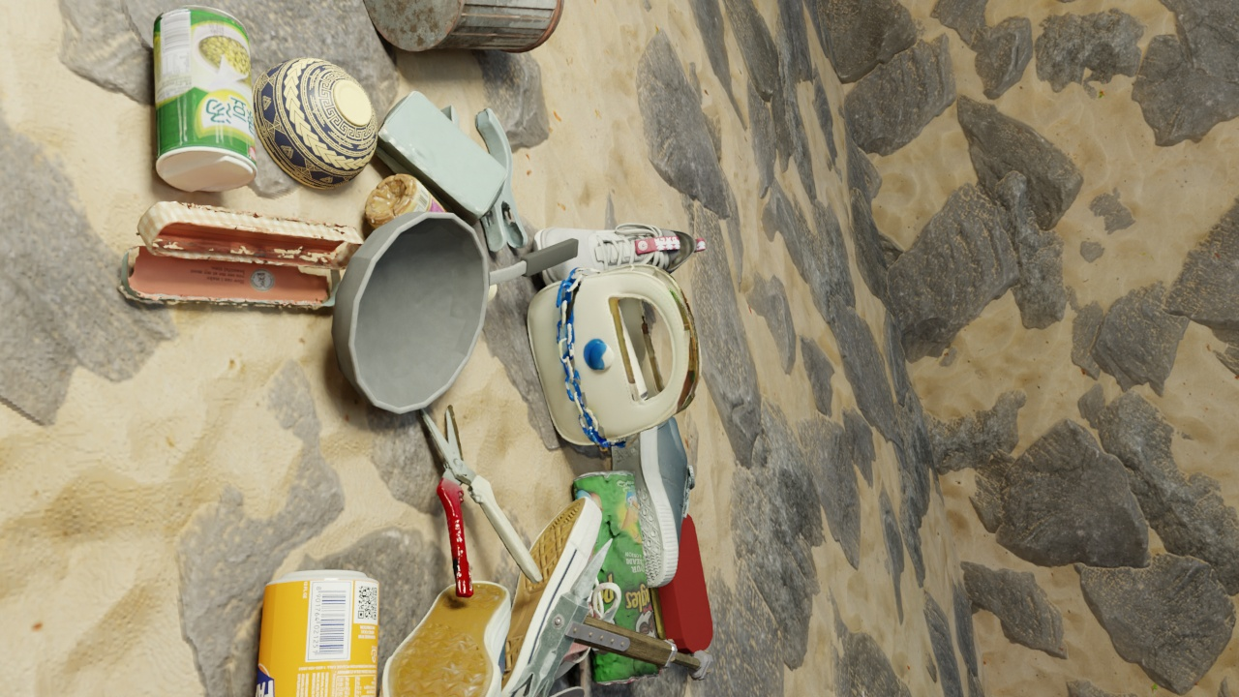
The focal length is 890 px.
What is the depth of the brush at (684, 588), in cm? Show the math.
Edge pixels: (684, 518), (707, 647)
Physical size across the view ≈ 16.4 cm
Size in pixels = √((707 - 684)² + (647 - 518)²) = 131 px
Depth = focal length × physical size / size in pixels = 890 × 16.4 / 131 = 111.4 cm
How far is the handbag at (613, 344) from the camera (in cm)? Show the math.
Edge pixels: (613, 267), (613, 443)
Physical size across the view ≈ 18.9 cm
Size in pixels = 443 - 267 = 176 px
Depth = focal length × physical size / size in pixels = 890 × 18.9 / 176 = 95.6 cm
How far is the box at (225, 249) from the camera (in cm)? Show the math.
Edge pixels: (128, 250), (341, 278)
Physical size across the view ≈ 16.2 cm
Size in pixels = √((341 - 128)² + (278 - 250)²) = 215 px
Depth = focal length × physical size / size in pixels = 890 × 16.2 / 215 = 67.1 cm
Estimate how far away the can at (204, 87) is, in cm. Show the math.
Edge pixels: (202, 6), (206, 191)
Physical size across the view ≈ 13.7 cm
Size in pixels = √((206 - 202)² + (191 - 6)²) = 185 px
Depth = focal length × physical size / size in pixels = 890 × 13.7 / 185 = 65.9 cm
